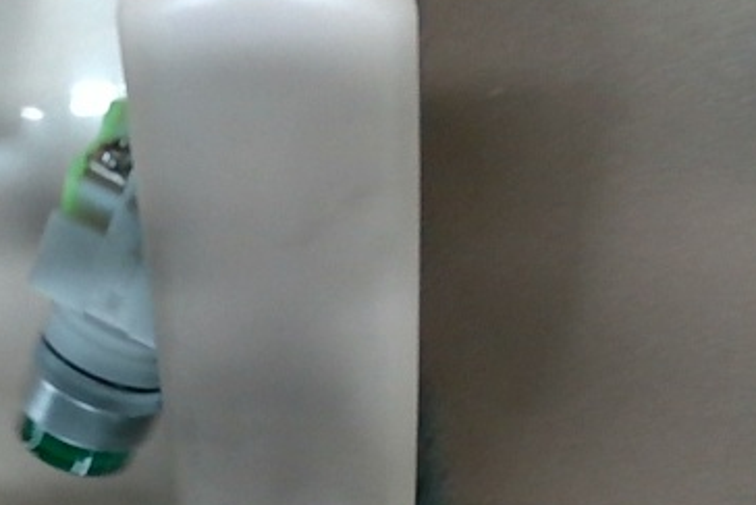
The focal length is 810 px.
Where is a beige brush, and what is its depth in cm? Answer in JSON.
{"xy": [281, 252], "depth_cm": 10.5}
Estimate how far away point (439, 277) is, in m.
0.167
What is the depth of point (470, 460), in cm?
17.9
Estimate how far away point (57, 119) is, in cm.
17.7
